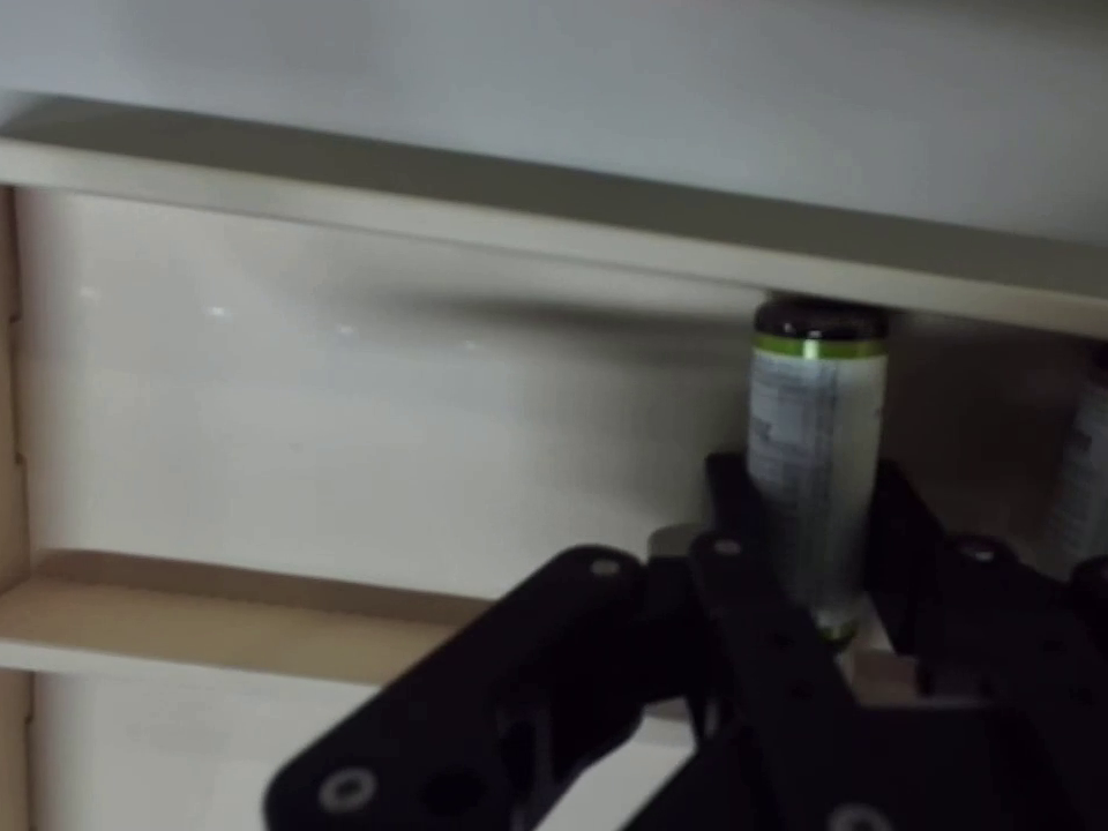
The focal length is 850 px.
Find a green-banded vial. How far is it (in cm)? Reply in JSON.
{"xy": [817, 473], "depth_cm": 14.9}
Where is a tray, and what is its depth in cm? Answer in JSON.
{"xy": [373, 210], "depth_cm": 13.9}
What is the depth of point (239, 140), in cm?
15.4
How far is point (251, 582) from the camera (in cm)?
17.6
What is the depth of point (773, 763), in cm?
7.6
